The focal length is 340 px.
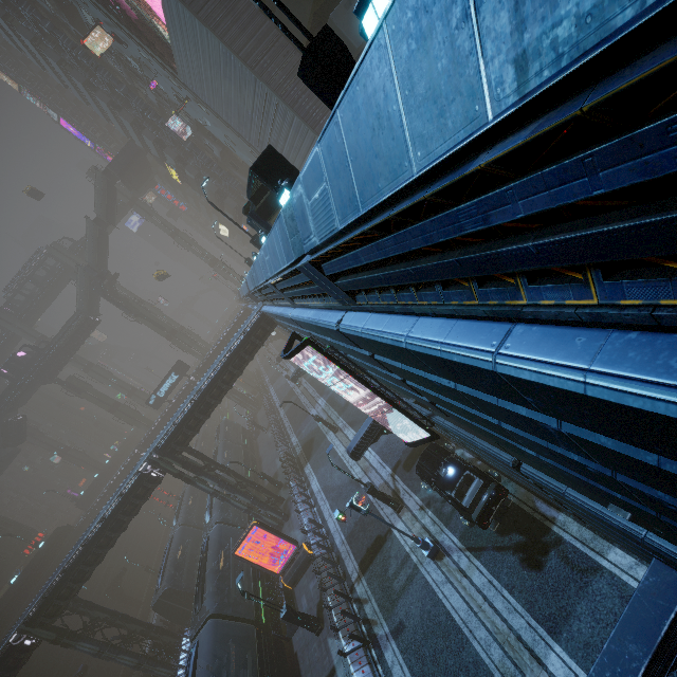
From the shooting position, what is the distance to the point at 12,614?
3478cm

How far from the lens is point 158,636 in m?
27.5

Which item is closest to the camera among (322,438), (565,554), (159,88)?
(565,554)

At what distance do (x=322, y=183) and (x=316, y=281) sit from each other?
2.62 metres

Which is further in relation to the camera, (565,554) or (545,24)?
(565,554)

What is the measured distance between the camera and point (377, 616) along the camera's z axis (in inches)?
630

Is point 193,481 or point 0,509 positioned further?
point 0,509

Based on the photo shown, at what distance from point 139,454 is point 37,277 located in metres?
43.9

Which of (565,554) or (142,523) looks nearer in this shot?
(565,554)

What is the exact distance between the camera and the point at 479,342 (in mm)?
2988

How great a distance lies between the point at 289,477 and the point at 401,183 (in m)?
31.7

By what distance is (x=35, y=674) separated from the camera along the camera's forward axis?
31.6m

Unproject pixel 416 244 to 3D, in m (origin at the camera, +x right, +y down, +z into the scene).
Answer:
(0.63, -0.76, 2.76)

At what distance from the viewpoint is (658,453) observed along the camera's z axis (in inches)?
83.9

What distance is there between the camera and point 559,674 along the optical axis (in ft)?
33.1

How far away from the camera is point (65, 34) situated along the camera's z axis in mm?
34531

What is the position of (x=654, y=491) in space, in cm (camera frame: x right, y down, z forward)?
(280, 136, 300)

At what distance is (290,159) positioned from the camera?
88.4 feet

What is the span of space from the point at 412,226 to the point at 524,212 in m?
1.02

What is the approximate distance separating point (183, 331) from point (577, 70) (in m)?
76.2

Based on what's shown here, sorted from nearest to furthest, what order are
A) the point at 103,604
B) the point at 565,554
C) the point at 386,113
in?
the point at 386,113 → the point at 565,554 → the point at 103,604

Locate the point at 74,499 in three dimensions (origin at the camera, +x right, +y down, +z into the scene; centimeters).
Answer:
(-4332, 2648, 5556)

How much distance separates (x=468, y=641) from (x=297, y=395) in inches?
1364
